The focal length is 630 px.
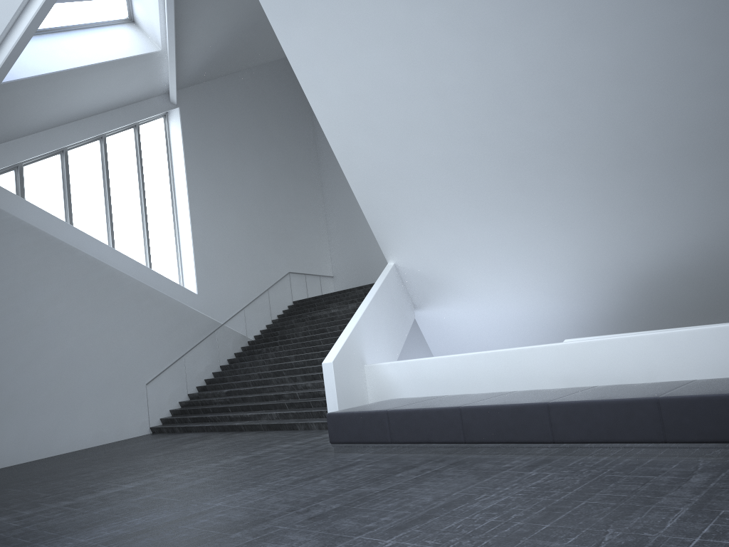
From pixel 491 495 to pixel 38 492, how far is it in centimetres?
677

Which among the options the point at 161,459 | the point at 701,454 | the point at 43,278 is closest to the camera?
the point at 701,454

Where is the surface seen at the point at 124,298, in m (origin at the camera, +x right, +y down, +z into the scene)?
(-6.20, 0.64, 16.34)

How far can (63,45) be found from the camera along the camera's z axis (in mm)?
14027

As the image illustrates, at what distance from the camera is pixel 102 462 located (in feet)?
37.6

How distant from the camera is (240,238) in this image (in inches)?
836

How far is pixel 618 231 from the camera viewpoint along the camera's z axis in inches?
486

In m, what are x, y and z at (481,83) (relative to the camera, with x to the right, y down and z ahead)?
(2.04, -3.31, 11.02)

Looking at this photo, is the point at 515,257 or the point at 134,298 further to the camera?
the point at 134,298

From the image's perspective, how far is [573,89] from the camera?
10207 millimetres

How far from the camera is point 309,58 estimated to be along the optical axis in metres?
12.6

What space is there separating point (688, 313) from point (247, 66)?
17.1 metres

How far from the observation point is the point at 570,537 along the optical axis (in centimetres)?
411

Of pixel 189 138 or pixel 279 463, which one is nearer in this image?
pixel 279 463

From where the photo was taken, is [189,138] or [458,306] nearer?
[458,306]

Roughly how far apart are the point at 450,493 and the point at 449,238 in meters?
10.2

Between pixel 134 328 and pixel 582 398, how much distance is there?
1277 cm

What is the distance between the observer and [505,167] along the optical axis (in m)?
12.4

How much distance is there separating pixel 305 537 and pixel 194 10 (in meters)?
14.8

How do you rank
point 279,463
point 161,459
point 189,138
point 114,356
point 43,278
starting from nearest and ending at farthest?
point 279,463
point 161,459
point 43,278
point 114,356
point 189,138

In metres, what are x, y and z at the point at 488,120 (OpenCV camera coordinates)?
(2.28, -2.83, 11.63)

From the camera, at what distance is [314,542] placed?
475cm

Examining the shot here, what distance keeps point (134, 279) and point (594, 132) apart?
11.9 metres
